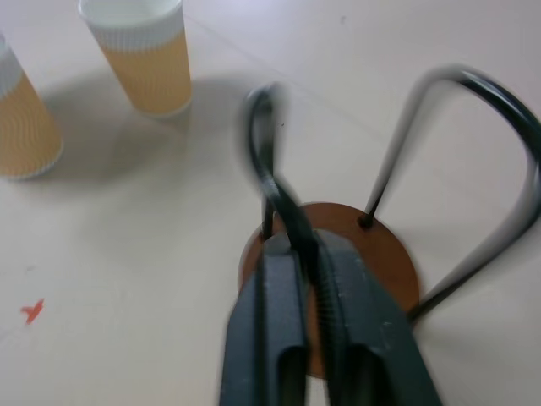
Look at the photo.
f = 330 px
distance from camera to the spot at (x=337, y=23), in millimeters? No need to be exact.
378 millimetres
Between the spot at (x=256, y=150) and the spot at (x=387, y=223), what's closest to the camera?
the spot at (x=256, y=150)
Range to the spot at (x=18, y=304), in millimeters? No need to be exact.
194 millimetres
